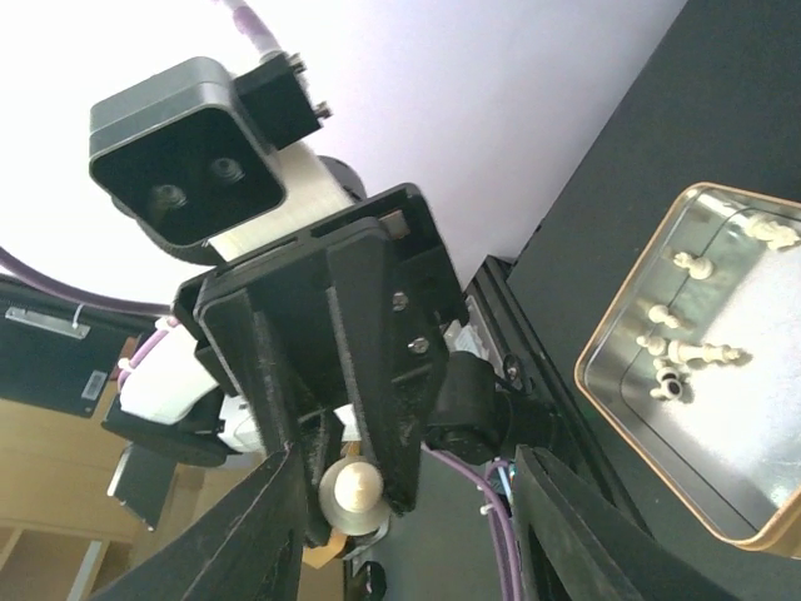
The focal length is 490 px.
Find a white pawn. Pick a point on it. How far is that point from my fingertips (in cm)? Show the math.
Where the fingertips would meet: pixel (409, 472), depth ≈ 9.6 cm
White pawn: pixel (698, 268), depth ≈ 37.8 cm
Forward = object depth - fingertip depth = 37.8 - 9.6 = 28.2 cm
Right of the fingertips ≈ 23.3 cm
Down from the fingertips ≈ -5.9 cm
Straight-line distance = √(forward² + right² + down²) = √(28.2² + 23.3² + (-5.9)²) = 37.1 cm
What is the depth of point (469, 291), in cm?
75.4
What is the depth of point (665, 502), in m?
0.361
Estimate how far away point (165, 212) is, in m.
0.137
